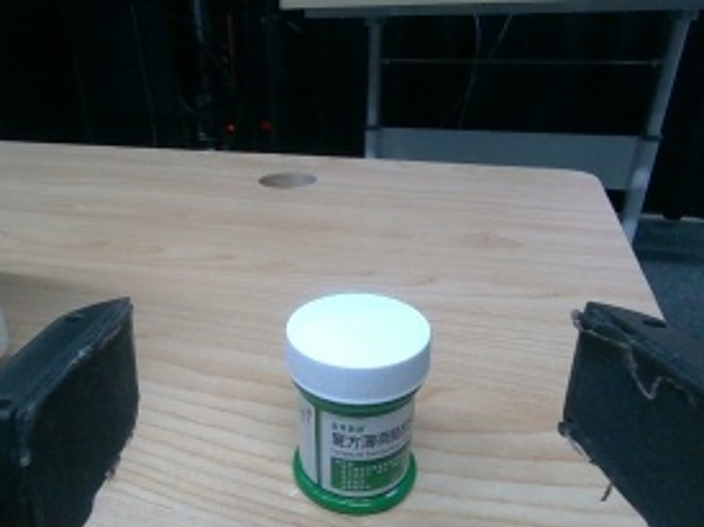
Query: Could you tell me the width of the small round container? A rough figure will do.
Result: Close to 31 millimeters.
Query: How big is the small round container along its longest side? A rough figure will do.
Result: That's around 65 millimeters.
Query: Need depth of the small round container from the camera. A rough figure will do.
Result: I'd estimate 154 millimeters.
